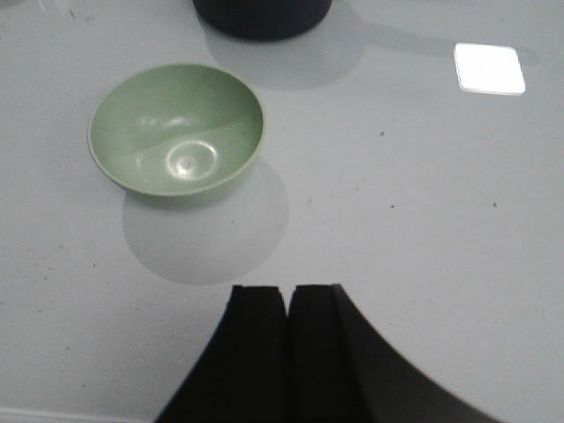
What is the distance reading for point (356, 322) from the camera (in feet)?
0.310

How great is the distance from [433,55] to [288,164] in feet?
0.703

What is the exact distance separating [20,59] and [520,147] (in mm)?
495

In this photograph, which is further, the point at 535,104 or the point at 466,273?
the point at 535,104

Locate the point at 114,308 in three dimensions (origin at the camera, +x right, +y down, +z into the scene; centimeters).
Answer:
(-11.9, 7.8, 31.6)

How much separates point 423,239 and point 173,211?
8.13 inches

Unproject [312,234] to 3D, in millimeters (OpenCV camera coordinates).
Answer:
(27, 27, 352)

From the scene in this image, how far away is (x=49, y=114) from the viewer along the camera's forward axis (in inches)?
16.03

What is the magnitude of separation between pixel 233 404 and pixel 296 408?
0.038ft

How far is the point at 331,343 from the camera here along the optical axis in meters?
0.091

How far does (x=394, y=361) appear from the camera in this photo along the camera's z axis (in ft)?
0.266

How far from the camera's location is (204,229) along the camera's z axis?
1.154 ft

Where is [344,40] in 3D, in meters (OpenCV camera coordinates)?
(0.071, -0.176, 0.477)

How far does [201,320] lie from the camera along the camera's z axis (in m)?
0.314

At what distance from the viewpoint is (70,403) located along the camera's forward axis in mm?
284

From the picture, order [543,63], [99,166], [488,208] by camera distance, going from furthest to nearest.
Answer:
1. [543,63]
2. [488,208]
3. [99,166]

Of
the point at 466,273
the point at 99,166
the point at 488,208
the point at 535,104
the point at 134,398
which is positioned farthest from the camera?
the point at 535,104

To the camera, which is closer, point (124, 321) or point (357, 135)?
point (124, 321)

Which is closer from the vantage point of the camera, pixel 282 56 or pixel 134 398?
pixel 134 398

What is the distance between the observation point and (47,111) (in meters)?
0.409

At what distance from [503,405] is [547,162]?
223 millimetres

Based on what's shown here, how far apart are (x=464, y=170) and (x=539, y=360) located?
0.164m

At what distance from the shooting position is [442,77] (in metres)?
0.450
